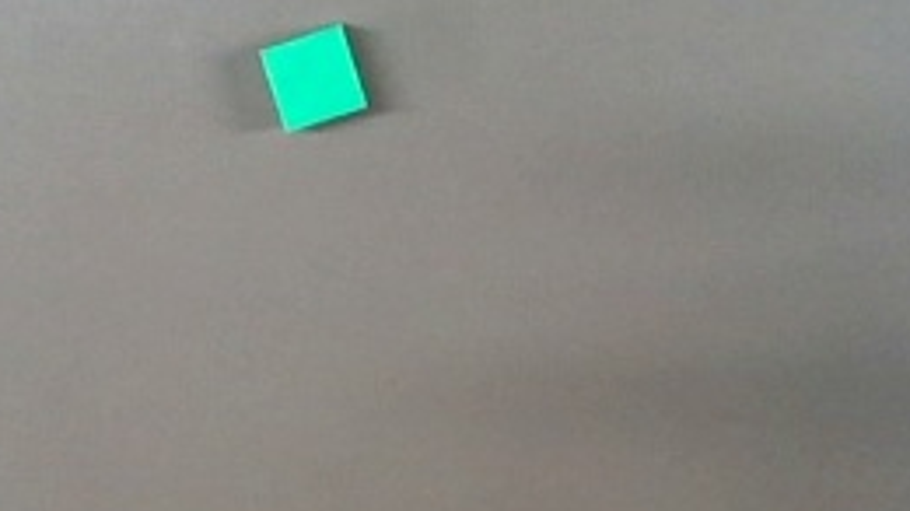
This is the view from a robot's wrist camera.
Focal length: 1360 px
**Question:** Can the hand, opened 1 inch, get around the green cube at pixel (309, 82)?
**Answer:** no

